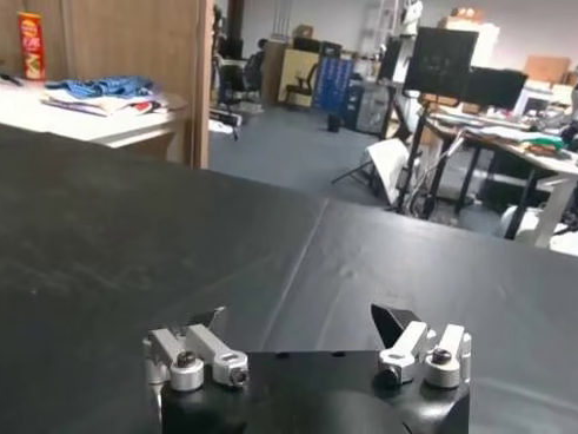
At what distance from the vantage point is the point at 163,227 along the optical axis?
18.50 inches

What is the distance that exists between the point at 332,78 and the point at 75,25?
236.79 inches

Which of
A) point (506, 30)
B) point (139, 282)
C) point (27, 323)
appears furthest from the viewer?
point (506, 30)

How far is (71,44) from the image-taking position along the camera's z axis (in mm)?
1417

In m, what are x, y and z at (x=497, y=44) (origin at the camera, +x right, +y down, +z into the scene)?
(3.353, -2.773, 6.294)

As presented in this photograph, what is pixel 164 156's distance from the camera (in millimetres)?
1293

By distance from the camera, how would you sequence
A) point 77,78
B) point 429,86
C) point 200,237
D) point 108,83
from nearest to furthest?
point 200,237 < point 108,83 < point 77,78 < point 429,86

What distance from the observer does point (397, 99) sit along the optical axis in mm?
3575

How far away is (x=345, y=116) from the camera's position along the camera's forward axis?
6.380 metres

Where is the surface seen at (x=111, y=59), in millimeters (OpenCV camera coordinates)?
(-669, -590, 1446)

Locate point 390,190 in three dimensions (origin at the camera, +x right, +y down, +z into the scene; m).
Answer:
(0.803, -0.210, 3.107)

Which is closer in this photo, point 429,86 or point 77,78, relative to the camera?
point 77,78

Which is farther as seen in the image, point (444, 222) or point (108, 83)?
point (444, 222)

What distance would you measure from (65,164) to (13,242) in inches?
10.14

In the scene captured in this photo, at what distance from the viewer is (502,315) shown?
0.404 metres

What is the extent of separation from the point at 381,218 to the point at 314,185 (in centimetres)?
276.3

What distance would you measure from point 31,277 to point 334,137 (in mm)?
5254

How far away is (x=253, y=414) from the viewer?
131 mm

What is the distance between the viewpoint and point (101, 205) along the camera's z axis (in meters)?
0.494

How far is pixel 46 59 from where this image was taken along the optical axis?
1434 mm

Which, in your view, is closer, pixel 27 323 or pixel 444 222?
pixel 27 323

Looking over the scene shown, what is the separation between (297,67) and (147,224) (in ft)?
22.902

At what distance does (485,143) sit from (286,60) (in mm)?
5723
